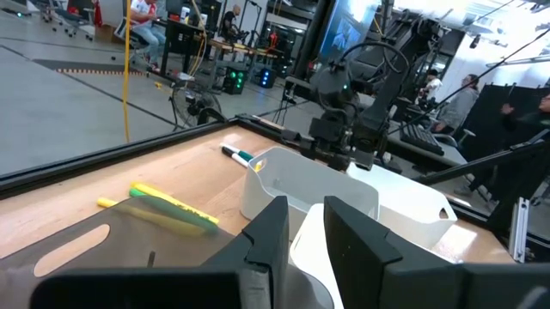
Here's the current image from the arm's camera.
How much distance separates the camera from point <31, 113>? Somewhere near 80.7 inches.
Guess how far point <86, 224> is from the lens. Close to 12.0 inches.
Which sits further from the lens, point <170, 255> or point <349, 226>? That's point <170, 255>.
What's the depth of point <51, 182> in this frame? Its depth is about 13.6 inches.
